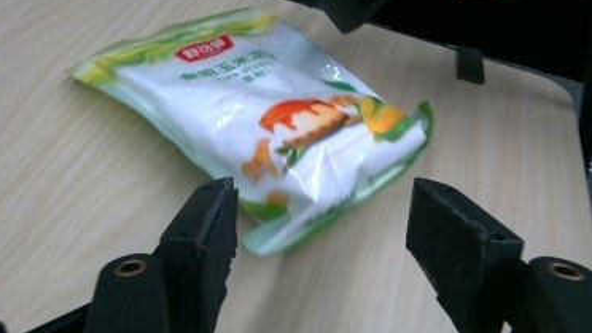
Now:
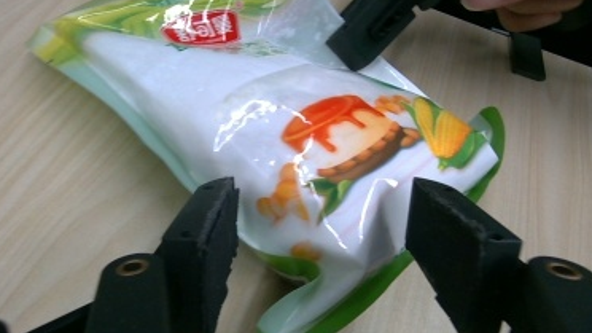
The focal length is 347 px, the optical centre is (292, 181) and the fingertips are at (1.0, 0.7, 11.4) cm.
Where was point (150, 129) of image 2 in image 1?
[166, 126]
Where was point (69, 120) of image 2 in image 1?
[104, 126]
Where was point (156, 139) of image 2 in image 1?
[172, 132]
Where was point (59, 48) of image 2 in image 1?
[97, 75]
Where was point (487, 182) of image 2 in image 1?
[417, 155]
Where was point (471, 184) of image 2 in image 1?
[402, 155]
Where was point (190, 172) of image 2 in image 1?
[195, 154]
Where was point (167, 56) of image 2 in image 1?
[178, 75]
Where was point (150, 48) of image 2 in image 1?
[165, 71]
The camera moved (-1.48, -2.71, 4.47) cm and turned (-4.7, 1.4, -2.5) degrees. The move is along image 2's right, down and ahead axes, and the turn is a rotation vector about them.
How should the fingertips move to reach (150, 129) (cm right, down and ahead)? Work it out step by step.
Match in image 1: (166, 126)
Lens distortion: small
Without the rotation = (166, 126) rotated by (4.7, -1.4, 2.5) degrees = (157, 90)
Parallax in y = 90 − 129 = -39 px
Pixels from centre = 90 − 181 = -91 px
Depth = (focal length × move down − pixels from centre × move ahead) / parallax = (347 × (-2.71) − (-91) × 4.47) / (-39) = (-940.37 − (-406.77)) / (-39) = -533.6 / (-39) = 13.7 cm
Right of the camera = (x − centre x) × depth / focal length = (150 − 292) × 13.7 / 347 = -5.6 cm
Down from the camera = (y − centre y) × depth / focal length = (129 − 181) × 13.7 / 347 = -2.1 cm
Offset = (right, down, depth) − fingertips = (-5.6, -2.1, 13.7) − (1.0, 0.7, 11.4) = (-6.6, -2.8, 2.3) cm
Is that point where the fingertips would close? no
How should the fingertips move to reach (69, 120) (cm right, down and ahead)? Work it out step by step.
Match in image 1: (104, 126)
Lens distortion: small
Without the rotation = (104, 126) rotated by (4.7, -1.4, 2.5) degrees = (93, 87)
Parallax in y = 87 − 120 = -33 px
Pixels from centre = 87 − 181 = -94 px
Depth = (focal length × move down − pixels from centre × move ahead) / parallax = (347 × (-2.71) − (-94) × 4.47) / (-33) = (-940.37 − (-420.18)) / (-33) = -520.19 / (-33) = 15.8 cm
Right of the camera = (x − centre x) × depth / focal length = (69 − 292) × 15.8 / 347 = -10.2 cm
Down from the camera = (y − centre y) × depth / focal length = (120 − 181) × 15.8 / 347 = -2.8 cm
Offset = (right, down, depth) − fingertips = (-10.2, -2.8, 15.8) − (1.0, 0.7, 11.4) = (-11.2, -3.5, 4.4) cm
Is that point where the fingertips would close? no
